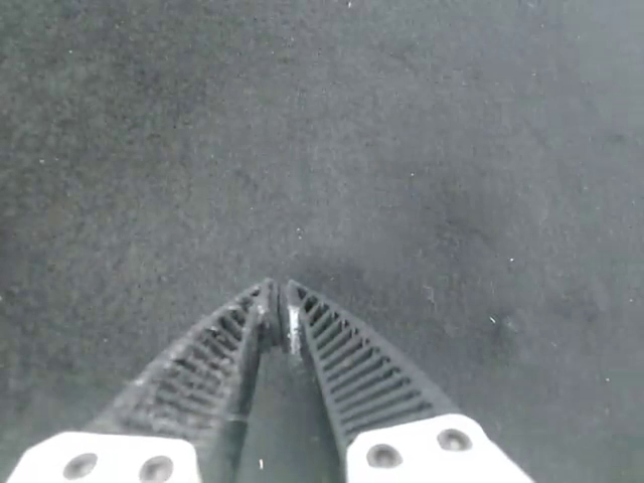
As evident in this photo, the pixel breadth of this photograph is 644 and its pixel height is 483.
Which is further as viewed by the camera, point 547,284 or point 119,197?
point 547,284

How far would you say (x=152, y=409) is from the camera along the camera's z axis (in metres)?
0.085

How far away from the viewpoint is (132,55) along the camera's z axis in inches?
6.81

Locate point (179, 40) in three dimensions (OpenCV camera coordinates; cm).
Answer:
(-5.4, -7.5, 18.0)

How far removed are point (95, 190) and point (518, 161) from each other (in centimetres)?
17.7

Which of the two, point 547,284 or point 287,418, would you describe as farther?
point 547,284

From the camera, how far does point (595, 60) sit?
238 millimetres

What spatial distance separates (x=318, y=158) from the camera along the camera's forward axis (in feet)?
0.601

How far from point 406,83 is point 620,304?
0.137 meters

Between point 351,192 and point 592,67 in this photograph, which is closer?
point 351,192

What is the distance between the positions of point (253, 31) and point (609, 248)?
0.608ft

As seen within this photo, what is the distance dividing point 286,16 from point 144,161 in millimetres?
88

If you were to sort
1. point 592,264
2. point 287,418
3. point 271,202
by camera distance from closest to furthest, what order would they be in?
point 287,418 < point 271,202 < point 592,264

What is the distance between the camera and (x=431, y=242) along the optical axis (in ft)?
0.615

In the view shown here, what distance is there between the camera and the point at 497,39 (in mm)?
224

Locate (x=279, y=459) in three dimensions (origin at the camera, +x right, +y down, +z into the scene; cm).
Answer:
(-1.2, 7.0, 14.2)

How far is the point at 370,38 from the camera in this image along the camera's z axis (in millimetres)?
204

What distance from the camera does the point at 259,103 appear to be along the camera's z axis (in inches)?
7.17

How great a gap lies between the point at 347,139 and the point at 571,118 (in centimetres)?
11.8

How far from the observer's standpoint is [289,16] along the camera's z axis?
0.196m

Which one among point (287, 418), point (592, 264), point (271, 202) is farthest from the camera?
point (592, 264)

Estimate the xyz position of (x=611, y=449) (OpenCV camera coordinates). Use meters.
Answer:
(0.120, 0.089, 0.186)

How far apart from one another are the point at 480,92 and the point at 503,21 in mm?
45
